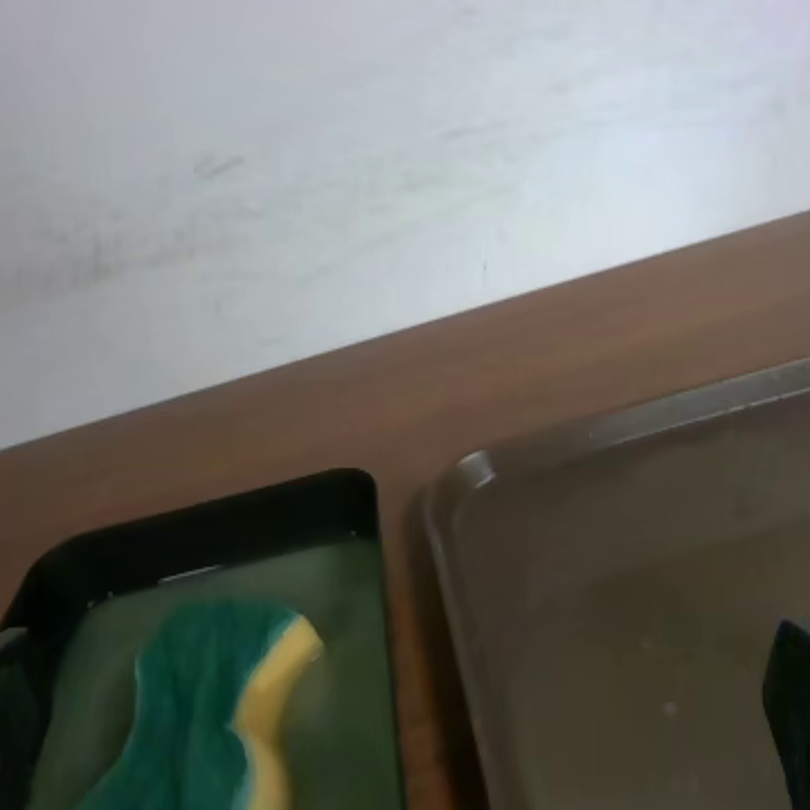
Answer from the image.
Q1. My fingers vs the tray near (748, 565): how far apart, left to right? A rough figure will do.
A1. 15 cm right.

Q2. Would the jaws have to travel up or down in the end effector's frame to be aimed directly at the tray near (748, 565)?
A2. Down.

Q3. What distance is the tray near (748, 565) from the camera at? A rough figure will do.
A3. 31 cm.

